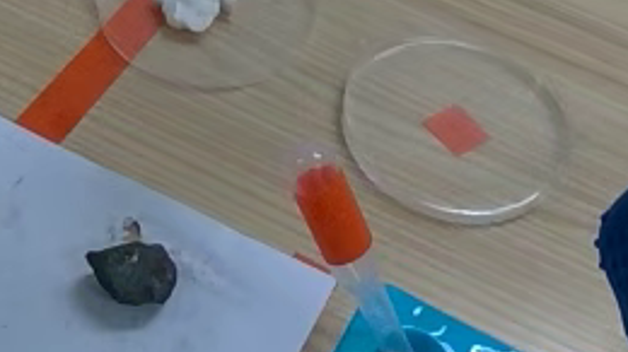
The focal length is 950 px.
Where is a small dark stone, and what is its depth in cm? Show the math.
Position in the image: (134, 273)
Edge pixels: (95, 273), (175, 273)
Size in the image = 175 - 95 = 80 px
Real size ≈ 2.6 cm
Depth = focal length × real size / size in the image = 950 × 2.6 / 80 = 30.9 cm
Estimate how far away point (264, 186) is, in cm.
35.3
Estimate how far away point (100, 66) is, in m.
0.376
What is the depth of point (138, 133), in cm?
36.0
